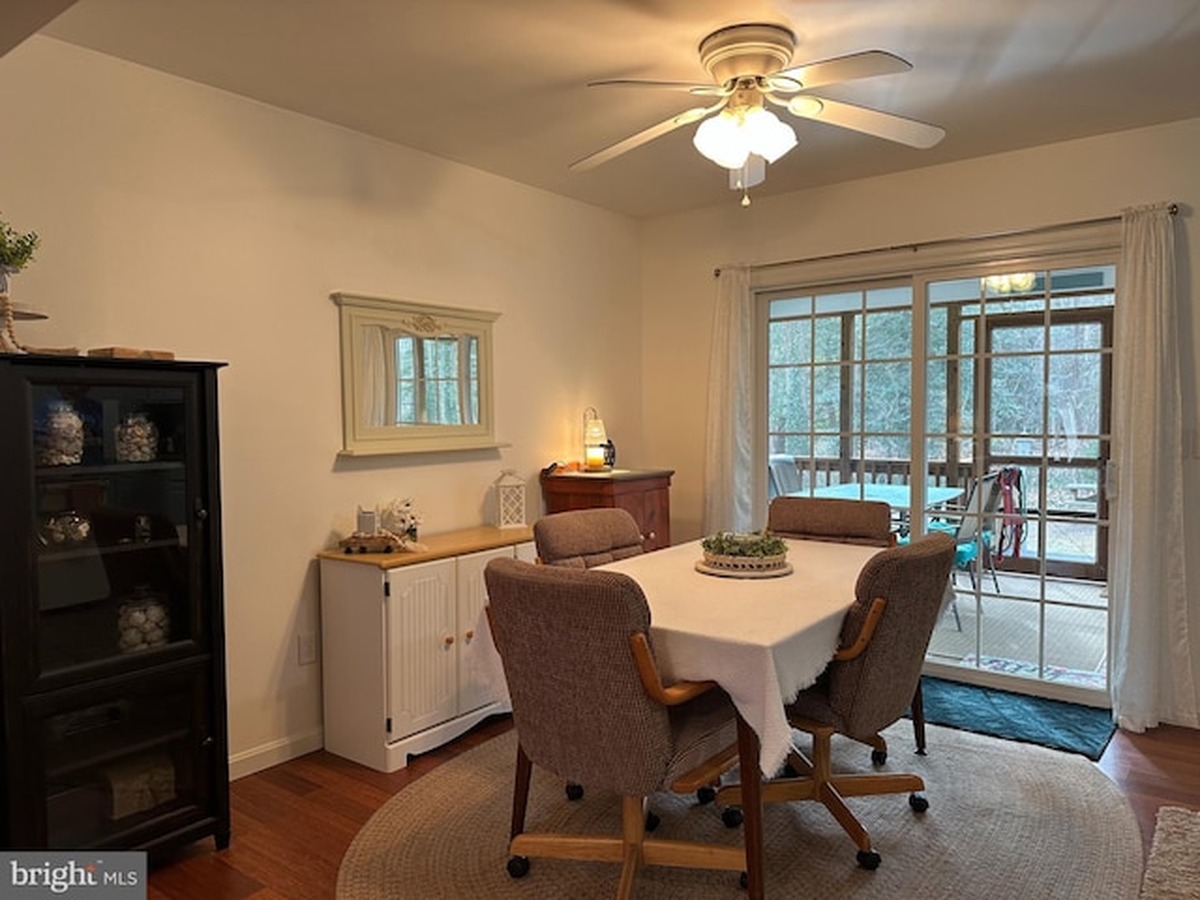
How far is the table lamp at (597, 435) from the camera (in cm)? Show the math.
Edge pixels: (594, 408), (594, 471)
Actual size ≈ 34.7 cm
Size in the image = 471 - 408 = 63 px
Focal length ≈ 820 px
Depth = focal length × actual size / size in the image = 820 × 34.7 / 63 = 451.7 cm
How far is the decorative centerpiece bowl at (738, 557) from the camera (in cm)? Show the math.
Edge pixels: (695, 566), (791, 564)
Actual size ≈ 32.5 cm
Size in the image = √((791 - 695)² + (566 - 564)²) = 96 px
Depth = focal length × actual size / size in the image = 820 × 32.5 / 96 = 277.6 cm
